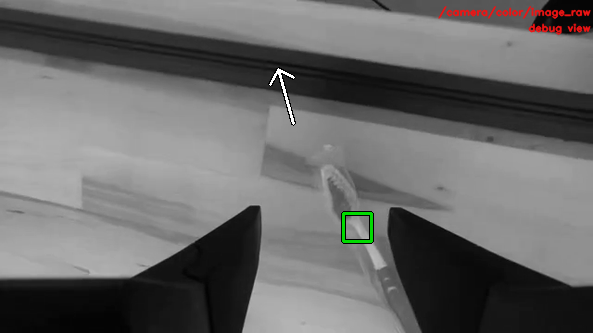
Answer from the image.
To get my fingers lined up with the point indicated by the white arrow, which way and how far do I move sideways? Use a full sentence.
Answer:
The off-center distance of the point indicated by the white arrow from the gripper centerline is 2cm left.
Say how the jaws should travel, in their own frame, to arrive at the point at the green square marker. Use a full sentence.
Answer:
Expressed in the hand's own frame, the displacement to the point at the green square marker is 2cm right, 4cm down and 5cm forward.
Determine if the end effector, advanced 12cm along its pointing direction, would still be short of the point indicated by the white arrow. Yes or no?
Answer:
No.
